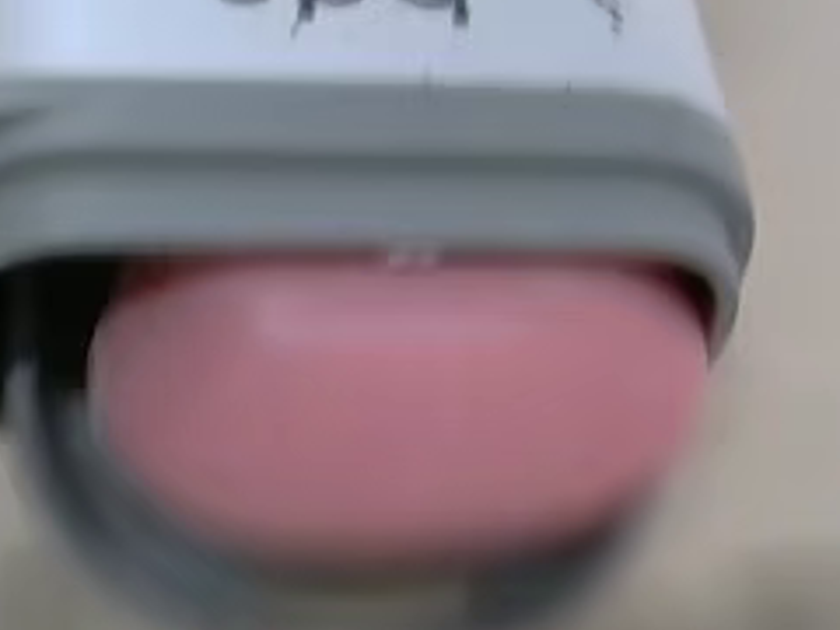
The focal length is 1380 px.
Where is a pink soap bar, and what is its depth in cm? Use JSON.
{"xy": [313, 407], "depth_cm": 9.1}
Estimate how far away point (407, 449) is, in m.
0.092
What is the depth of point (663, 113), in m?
0.096
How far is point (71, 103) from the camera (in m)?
0.092
